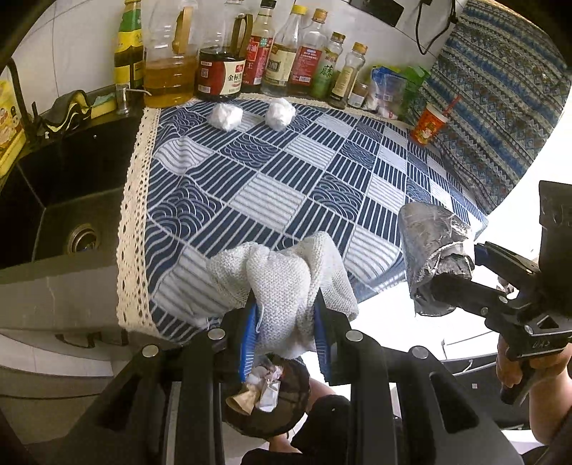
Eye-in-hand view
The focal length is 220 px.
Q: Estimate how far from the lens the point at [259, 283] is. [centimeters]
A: 10.5 cm
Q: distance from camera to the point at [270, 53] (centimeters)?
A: 36.8 cm
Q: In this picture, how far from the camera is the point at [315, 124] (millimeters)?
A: 415 mm
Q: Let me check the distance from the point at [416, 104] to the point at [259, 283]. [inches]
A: 35.5 in
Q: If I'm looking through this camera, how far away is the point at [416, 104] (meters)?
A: 0.624 m
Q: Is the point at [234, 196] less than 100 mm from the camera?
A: no
